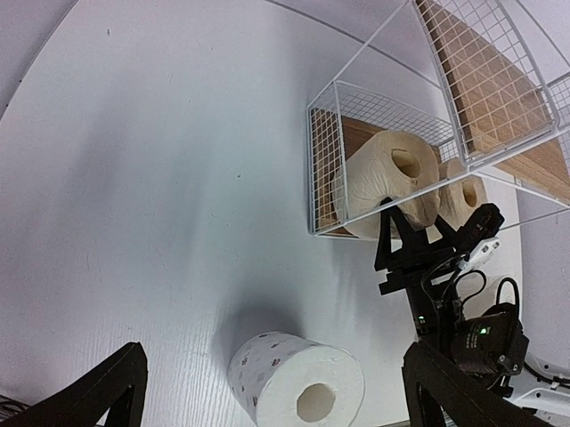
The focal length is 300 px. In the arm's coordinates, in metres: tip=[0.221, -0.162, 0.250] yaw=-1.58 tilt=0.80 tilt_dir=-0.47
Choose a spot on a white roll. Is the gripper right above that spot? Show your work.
White roll: pixel (289, 380)
Where the gripper would land: (182, 307)
Gap right in the picture ≈ 0.074 m
Gap up in the picture ≈ -0.055 m
Picture right, in the arm's axes = (cos(yaw), sin(yaw)) = (cos(-1.58), sin(-1.58)) = (-0.009, -1.000)
Picture up, in the arm's axes = (-sin(yaw), cos(yaw)) = (1.000, -0.009)
Move = gap right × picture right + gap up × picture up = 0.074 × (-0.009, -1.000) + (-0.055) × (1.000, -0.009) = (-0.056, -0.074) m
Goal = tip + move = (0.221, -0.162) + (-0.056, -0.074) = (0.165, -0.236) m
Length of the move = √((-0.056)² + (-0.074)²) = 0.093 m
Lined up (within 0.02 m)? 0.093 ≥ 0.02, so no
